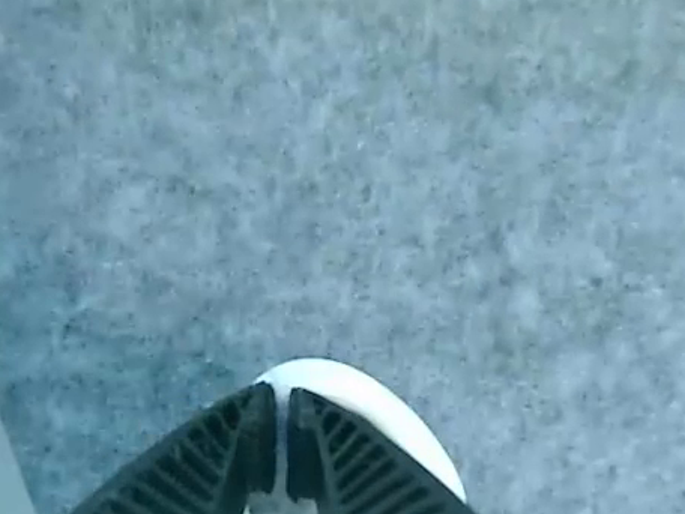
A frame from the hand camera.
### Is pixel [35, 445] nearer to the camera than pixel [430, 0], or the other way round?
Pixel [35, 445].

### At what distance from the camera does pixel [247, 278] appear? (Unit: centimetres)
13.9 cm.

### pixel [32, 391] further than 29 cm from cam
No.

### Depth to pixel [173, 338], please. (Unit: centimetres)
13.6 cm.

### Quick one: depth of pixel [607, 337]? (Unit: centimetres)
13.9 cm.

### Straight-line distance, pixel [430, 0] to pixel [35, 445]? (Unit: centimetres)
12.5 cm.

